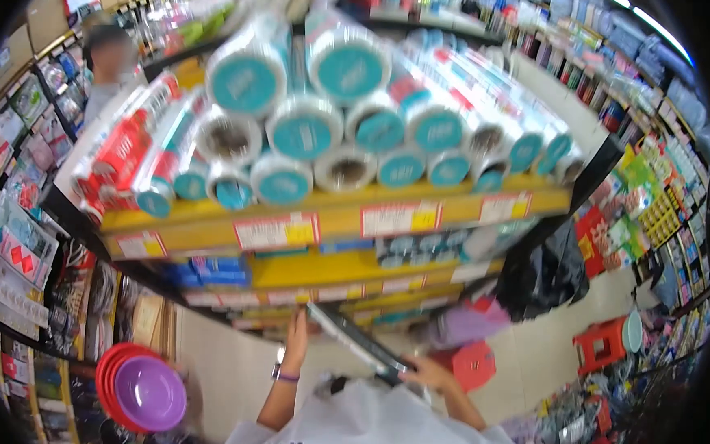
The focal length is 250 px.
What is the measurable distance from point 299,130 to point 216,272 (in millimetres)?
354

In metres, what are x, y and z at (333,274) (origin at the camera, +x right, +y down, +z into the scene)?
(-0.042, 0.101, 0.470)

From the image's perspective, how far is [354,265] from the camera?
487 millimetres

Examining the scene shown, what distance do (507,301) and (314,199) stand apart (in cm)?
53.7

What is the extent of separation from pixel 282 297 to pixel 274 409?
0.246 meters

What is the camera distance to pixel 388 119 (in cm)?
19.0

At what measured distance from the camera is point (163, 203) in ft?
0.728

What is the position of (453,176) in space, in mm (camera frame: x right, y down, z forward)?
(109, -50, 258)

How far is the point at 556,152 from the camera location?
9.00 inches

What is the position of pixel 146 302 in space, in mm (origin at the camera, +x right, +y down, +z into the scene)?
(-1404, 546, 1180)

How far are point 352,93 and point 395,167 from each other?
9.4cm

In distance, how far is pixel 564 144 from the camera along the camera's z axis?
0.214 m

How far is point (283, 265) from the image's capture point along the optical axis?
0.474 meters

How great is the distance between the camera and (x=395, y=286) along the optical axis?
484mm

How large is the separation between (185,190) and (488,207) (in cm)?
36.2

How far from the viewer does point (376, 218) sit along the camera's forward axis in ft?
0.868

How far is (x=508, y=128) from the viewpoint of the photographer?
0.674 ft
